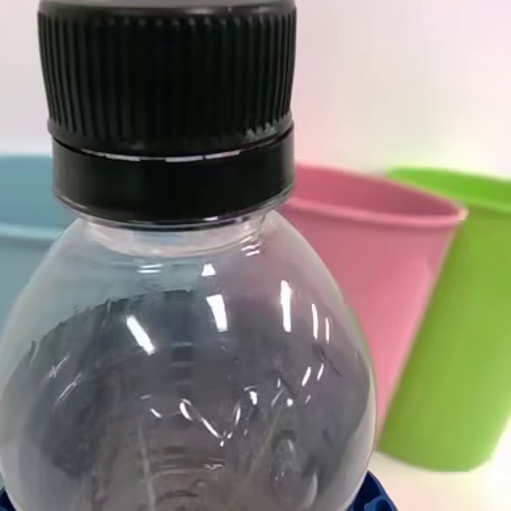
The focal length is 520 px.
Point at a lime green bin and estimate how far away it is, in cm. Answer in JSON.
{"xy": [455, 396], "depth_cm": 40.4}
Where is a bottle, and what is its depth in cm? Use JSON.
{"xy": [184, 427], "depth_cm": 8.4}
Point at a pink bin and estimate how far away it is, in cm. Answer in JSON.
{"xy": [387, 253], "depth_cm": 27.0}
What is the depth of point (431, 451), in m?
0.429
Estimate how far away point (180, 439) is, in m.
0.085
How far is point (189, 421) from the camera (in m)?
0.084
